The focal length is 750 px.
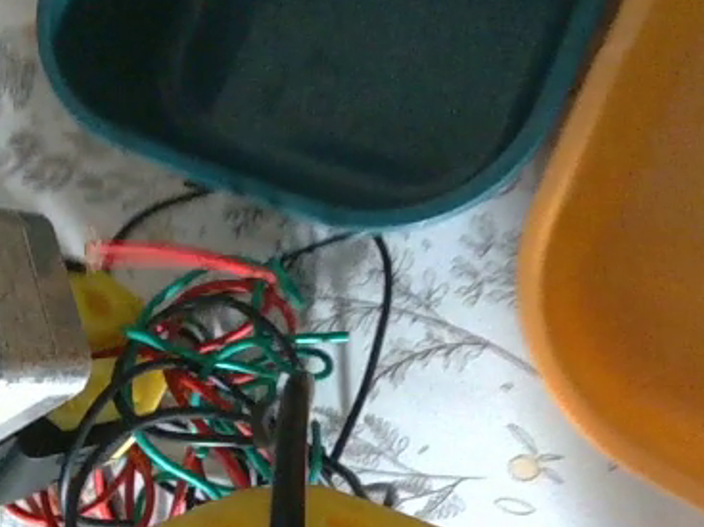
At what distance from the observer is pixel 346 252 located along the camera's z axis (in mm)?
263

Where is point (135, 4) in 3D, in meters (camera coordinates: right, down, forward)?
(-0.078, -0.093, 0.260)

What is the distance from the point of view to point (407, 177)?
0.257 m

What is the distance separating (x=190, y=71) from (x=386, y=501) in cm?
17.0

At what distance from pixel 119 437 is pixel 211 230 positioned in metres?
0.093

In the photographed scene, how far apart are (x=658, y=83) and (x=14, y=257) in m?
0.195

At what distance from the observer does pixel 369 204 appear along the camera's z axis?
0.254m

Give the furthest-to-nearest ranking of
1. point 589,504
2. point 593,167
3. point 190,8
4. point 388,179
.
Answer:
point 190,8 > point 388,179 > point 589,504 > point 593,167

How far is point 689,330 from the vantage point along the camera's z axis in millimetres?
234

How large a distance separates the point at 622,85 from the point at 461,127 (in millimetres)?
65

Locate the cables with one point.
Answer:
[211, 393]

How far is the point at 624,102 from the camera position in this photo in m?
0.215

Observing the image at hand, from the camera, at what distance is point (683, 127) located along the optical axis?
0.785ft

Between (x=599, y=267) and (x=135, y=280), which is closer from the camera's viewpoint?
(x=599, y=267)

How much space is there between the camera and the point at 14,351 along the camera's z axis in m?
0.134

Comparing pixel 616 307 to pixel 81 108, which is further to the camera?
pixel 616 307

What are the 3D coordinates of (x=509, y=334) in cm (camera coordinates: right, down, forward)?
(5.0, 2.3, 24.8)

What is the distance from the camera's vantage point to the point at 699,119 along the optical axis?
0.238 meters
